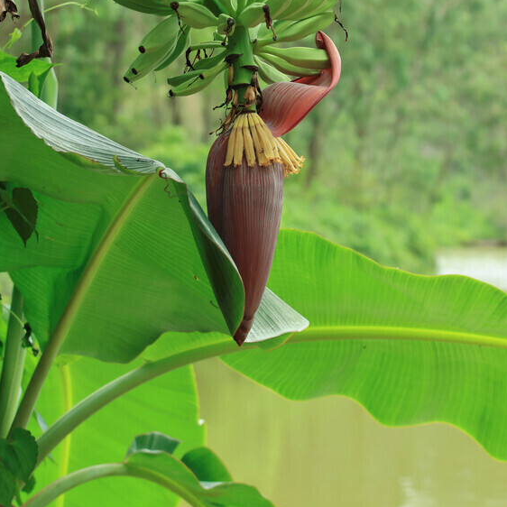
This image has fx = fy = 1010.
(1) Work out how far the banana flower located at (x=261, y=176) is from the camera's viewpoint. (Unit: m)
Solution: 0.93
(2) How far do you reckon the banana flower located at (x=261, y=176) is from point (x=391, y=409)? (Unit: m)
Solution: 0.84
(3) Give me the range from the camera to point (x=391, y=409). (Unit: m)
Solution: 1.62
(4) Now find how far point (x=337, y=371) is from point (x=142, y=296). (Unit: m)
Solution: 0.41
